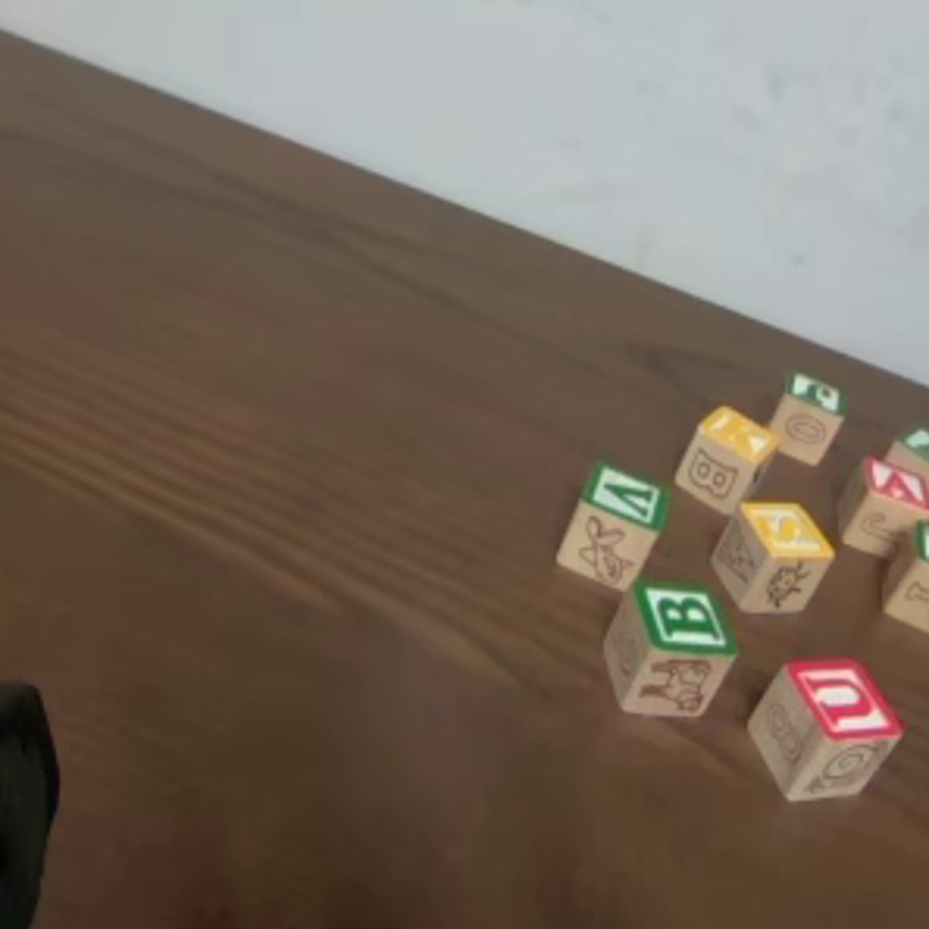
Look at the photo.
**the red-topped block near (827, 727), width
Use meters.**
0.042 m

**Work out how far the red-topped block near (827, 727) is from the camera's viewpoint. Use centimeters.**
30.3 cm

